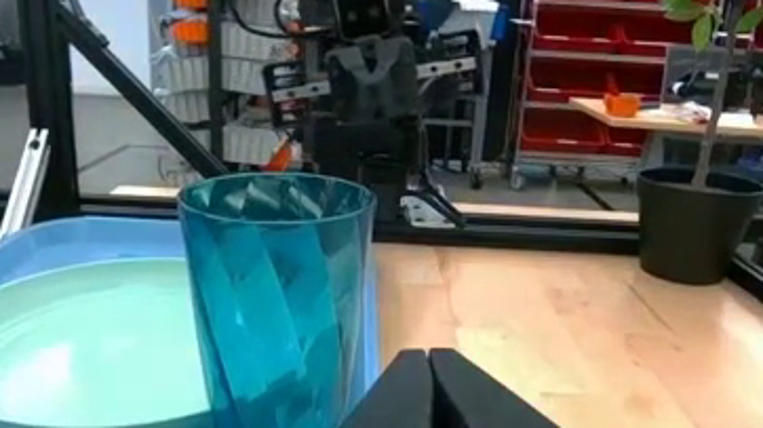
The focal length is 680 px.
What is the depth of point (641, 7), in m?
4.09
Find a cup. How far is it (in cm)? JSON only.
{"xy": [277, 226], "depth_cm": 26.9}
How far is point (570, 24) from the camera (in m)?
4.21
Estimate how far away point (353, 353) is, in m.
0.33
